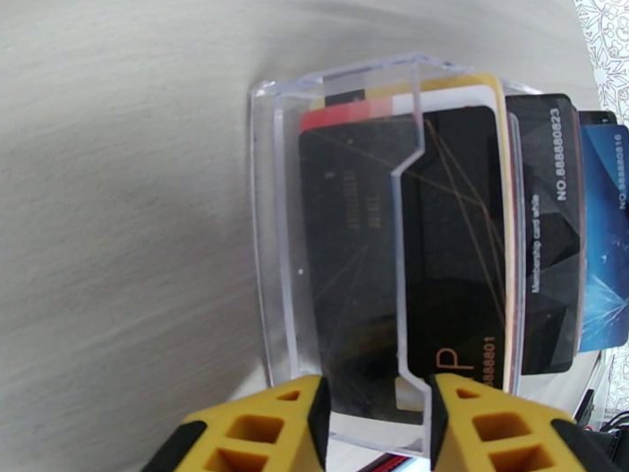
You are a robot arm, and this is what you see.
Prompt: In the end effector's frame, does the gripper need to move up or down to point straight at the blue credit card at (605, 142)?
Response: The gripper should go up.

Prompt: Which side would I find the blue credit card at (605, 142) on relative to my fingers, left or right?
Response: The blue credit card at (605, 142)? right.

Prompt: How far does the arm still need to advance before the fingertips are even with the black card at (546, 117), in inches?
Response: The black card at (546, 117) is 1.2 inches ahead.

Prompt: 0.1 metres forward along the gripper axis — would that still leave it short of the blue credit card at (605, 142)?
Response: no

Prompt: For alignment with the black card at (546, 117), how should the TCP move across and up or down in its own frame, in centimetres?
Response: Move the gripper 4.5 centimetres to the right and 6.7 centimetres up.

